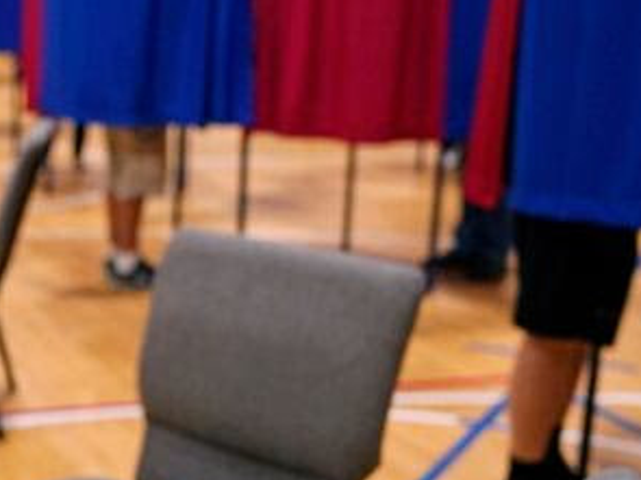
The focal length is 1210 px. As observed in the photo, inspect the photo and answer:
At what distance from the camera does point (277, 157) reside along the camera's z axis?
869 centimetres

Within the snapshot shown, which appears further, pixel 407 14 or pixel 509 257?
pixel 509 257

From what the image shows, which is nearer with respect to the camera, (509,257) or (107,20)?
(107,20)

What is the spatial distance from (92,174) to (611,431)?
4.52 m

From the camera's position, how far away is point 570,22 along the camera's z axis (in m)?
2.39

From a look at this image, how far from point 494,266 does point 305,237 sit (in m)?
1.06

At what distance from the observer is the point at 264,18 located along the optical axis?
4563mm

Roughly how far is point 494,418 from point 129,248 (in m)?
1.87

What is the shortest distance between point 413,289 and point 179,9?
2.79 meters

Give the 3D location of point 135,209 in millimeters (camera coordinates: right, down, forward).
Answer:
(-755, -126, 4909)

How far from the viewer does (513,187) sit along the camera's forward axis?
2.52m

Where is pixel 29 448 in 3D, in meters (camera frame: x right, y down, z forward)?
(-0.80, 0.57, 3.23)

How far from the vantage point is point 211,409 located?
1.99 meters

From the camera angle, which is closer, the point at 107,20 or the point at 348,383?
the point at 348,383

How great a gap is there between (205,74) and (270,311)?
8.73 ft

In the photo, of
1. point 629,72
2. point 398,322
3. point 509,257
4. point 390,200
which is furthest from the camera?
point 390,200

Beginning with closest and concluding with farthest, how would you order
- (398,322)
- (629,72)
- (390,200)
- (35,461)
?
(398,322) < (629,72) < (35,461) < (390,200)

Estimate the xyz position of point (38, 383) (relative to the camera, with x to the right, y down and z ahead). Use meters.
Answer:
(-0.90, 0.46, 3.77)

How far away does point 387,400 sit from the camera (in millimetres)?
1818

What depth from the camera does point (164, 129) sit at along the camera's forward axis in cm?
475

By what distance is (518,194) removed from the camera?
2.49 m

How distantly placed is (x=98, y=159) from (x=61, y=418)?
15.6 feet

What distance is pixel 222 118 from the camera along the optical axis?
178 inches
